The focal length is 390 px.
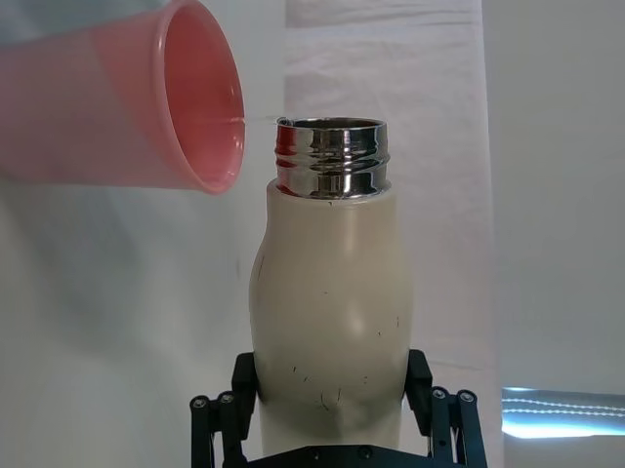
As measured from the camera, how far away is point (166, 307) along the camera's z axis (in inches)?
10.29

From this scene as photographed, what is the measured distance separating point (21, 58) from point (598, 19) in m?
0.84

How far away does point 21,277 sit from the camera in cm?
15.8

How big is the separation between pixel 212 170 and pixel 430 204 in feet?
1.52

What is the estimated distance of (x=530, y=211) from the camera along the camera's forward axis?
0.70m

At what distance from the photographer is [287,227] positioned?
0.424 ft

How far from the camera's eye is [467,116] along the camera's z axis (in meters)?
0.57

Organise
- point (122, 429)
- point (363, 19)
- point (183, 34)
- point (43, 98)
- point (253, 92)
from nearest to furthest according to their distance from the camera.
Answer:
point (43, 98) < point (183, 34) < point (122, 429) < point (253, 92) < point (363, 19)

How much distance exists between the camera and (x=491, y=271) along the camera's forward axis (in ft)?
1.80

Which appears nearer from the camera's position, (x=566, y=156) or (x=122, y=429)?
(x=122, y=429)

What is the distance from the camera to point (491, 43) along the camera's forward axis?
2.251ft

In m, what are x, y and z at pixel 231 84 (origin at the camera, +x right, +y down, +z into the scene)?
(-0.036, -0.067, 0.165)

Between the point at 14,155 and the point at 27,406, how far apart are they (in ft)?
0.34

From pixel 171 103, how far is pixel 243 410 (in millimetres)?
132

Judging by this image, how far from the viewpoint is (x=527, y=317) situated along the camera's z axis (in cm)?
71.1

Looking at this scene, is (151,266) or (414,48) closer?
(151,266)

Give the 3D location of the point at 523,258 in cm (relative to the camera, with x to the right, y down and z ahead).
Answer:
(38.5, 3.5, 70.9)

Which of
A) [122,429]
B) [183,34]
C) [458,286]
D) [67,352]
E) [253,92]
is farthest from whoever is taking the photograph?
[458,286]

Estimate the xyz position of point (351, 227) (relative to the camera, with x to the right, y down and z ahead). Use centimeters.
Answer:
(1.1, -0.4, 12.4)

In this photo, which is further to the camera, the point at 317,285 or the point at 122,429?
the point at 122,429

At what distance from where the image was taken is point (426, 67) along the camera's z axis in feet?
1.94

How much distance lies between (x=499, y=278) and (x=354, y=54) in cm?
47.9

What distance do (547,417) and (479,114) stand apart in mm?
565
